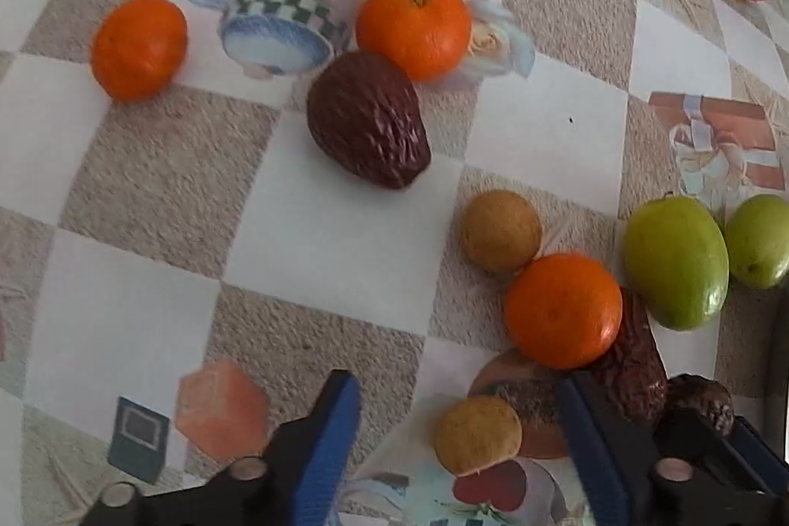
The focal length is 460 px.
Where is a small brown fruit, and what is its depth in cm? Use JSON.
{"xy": [500, 222], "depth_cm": 13.6}
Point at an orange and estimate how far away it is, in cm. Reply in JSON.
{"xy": [562, 304], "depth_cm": 12.9}
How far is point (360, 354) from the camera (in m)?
0.14
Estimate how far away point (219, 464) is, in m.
0.12
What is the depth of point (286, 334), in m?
0.13
